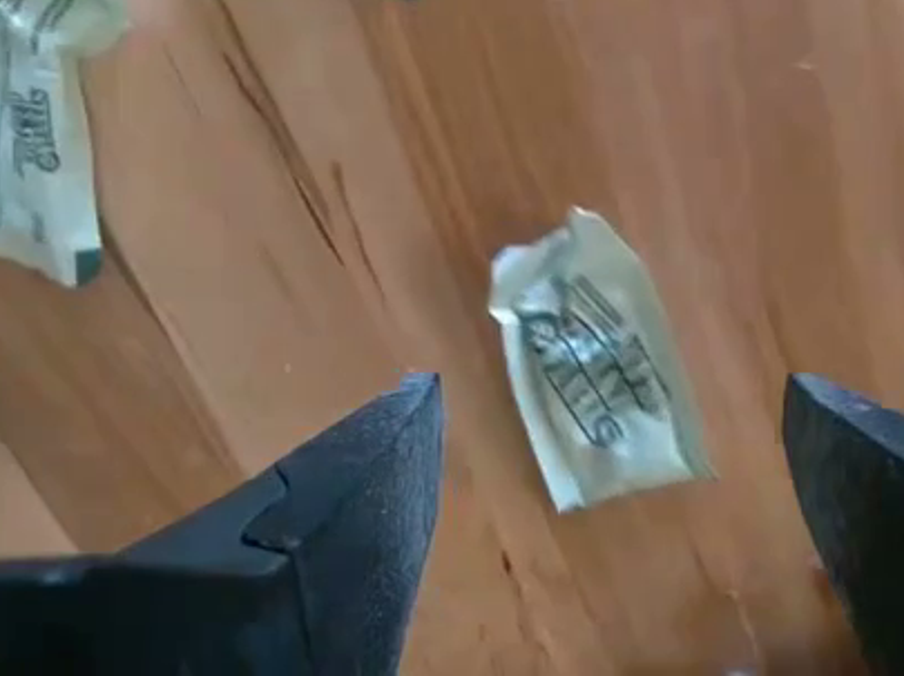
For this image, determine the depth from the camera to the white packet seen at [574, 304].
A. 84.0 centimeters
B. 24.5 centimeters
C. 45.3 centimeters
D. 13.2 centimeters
D.
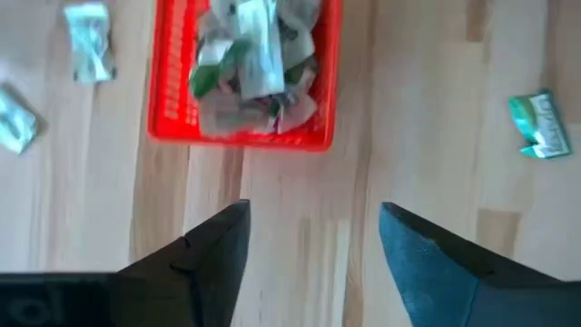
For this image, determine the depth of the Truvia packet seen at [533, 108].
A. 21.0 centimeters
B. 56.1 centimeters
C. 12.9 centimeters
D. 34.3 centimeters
A.
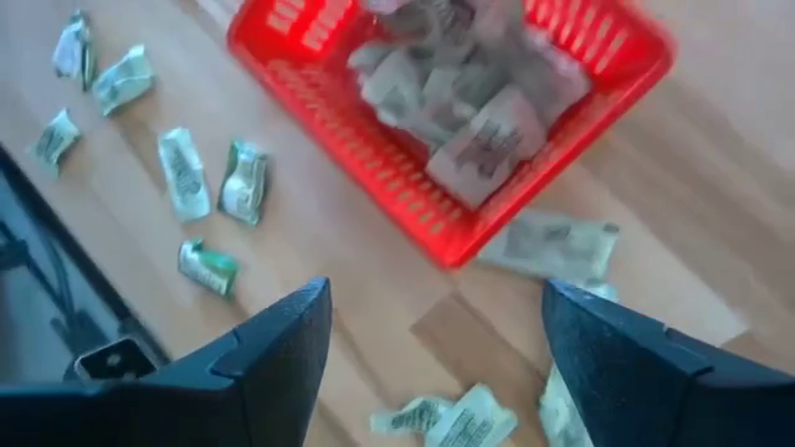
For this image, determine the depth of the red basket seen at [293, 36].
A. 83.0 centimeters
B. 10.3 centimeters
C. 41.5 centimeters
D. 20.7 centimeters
D.
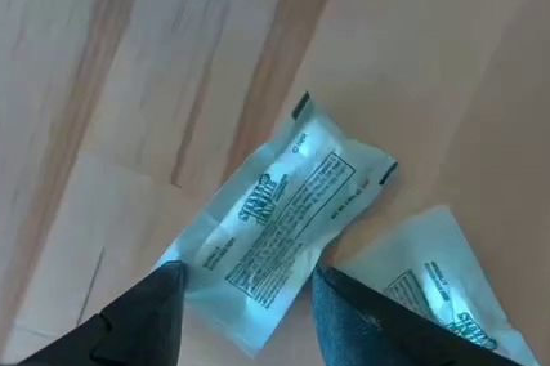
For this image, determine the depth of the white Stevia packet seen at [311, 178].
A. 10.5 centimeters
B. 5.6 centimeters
A.
